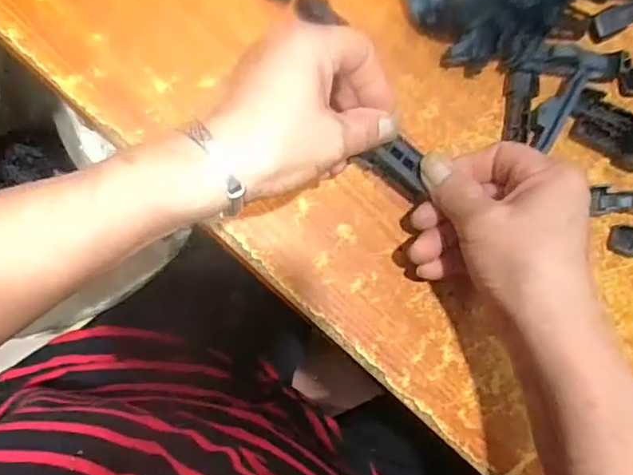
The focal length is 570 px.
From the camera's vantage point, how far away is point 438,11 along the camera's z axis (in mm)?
382

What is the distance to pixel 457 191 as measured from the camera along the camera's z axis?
0.331 m

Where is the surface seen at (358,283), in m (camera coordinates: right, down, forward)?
(0.025, 0.030, 0.361)

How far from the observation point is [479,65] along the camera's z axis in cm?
39.1

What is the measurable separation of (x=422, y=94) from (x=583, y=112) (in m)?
0.105

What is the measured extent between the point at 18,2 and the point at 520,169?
0.999 feet

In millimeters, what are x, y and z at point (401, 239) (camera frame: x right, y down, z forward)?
(52, 3, 371)

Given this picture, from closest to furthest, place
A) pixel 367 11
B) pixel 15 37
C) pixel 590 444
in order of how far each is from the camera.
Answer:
pixel 590 444, pixel 15 37, pixel 367 11

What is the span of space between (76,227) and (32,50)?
151mm

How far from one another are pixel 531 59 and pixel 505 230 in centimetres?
14.9

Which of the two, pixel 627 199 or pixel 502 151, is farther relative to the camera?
pixel 627 199

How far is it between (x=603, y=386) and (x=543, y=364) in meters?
0.026

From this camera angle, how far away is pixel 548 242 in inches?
11.62

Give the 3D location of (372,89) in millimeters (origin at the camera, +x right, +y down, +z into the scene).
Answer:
(29, -80, 337)

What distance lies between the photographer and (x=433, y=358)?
36.5 centimetres

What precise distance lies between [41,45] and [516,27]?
286 millimetres

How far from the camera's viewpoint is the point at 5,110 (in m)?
0.772

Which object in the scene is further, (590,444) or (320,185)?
(320,185)

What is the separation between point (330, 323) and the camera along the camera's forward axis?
1.162ft

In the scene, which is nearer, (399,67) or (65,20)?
(65,20)

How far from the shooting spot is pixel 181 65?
0.356 meters

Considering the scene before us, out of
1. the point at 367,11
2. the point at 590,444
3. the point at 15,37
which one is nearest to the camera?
the point at 590,444

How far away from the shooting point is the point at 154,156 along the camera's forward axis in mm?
259
